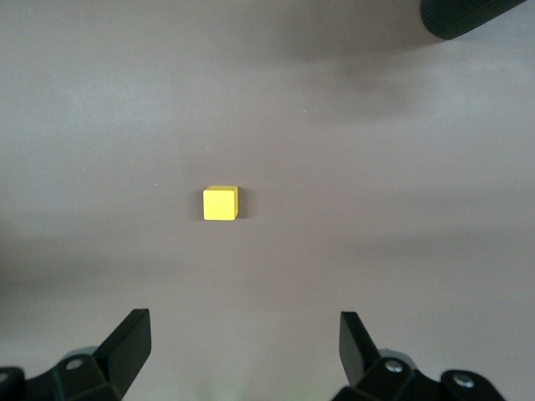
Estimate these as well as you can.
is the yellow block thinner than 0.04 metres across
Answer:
no
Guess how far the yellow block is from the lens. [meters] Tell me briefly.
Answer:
It's about 0.515 metres away.
